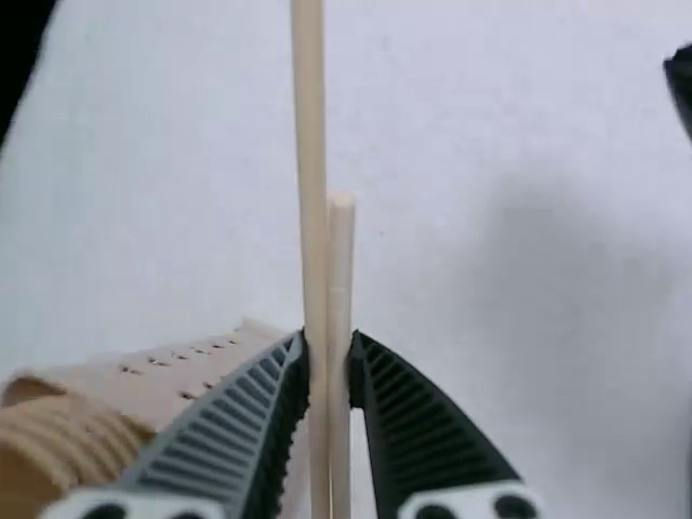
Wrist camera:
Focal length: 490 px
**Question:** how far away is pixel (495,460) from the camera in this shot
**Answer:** 0.086m

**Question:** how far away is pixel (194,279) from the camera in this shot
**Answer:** 0.308m

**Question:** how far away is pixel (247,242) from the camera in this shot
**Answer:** 0.297m

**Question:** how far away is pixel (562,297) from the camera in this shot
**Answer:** 0.255m

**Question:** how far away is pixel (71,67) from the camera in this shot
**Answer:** 0.324m

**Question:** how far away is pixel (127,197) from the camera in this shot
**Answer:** 0.318m

